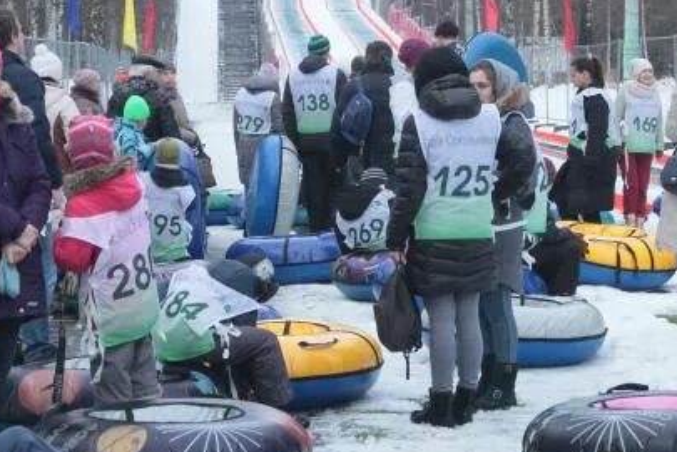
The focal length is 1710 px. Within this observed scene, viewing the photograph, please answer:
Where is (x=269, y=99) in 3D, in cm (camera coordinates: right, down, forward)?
(-70, -129, 1749)

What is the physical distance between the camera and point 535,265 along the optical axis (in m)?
12.2

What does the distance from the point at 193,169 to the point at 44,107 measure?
3209mm

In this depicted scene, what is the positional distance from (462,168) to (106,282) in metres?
1.85

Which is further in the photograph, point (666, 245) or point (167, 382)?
point (666, 245)

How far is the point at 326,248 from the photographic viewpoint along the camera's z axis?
1411 centimetres

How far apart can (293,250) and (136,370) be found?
6.14m

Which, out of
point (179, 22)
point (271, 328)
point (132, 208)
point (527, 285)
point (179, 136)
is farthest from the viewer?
point (179, 22)

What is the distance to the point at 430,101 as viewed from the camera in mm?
8379

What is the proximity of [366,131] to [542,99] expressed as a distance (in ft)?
99.2

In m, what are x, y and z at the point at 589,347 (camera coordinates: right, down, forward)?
(1.53, 0.74, 10.38)

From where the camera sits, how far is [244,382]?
8.76m

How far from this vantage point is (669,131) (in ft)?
33.4

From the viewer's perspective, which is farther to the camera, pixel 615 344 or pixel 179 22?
pixel 179 22

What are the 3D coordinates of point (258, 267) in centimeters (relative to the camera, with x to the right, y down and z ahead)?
(-54, 27, 1151)

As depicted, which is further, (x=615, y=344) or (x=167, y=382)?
(x=615, y=344)

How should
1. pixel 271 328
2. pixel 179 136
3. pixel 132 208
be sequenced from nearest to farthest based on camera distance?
pixel 132 208
pixel 271 328
pixel 179 136

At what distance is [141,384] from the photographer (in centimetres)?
801

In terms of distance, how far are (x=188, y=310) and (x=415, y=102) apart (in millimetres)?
1549

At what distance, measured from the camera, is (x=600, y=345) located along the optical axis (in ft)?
34.7

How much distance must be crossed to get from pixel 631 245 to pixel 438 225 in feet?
18.0

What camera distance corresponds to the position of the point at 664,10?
69.0 meters

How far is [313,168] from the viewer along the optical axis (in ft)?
51.1
